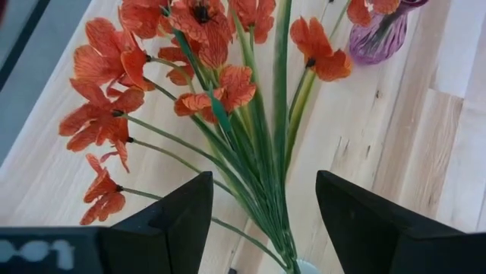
Up-down offset from the TCP line to the vase seen at <377, 40>, per the wrist camera? up 6.6 cm
Up-down offset from the TCP line to the green stem seen at <226, 225>, per the wrist camera? down 15.4 cm
How far forward, along the gripper's axis, is the green stem seen at <226, 225> from the tips of the jaws? roughly 15.9 cm
Find the depth of the vase seen at <377, 40>. roughly 28.5 cm
How far left or right should I steer the arm to line up with the vase seen at <377, 40>? right 14.4 cm
Gripper needs to go left or right to reach the green stem seen at <226, 225>? left
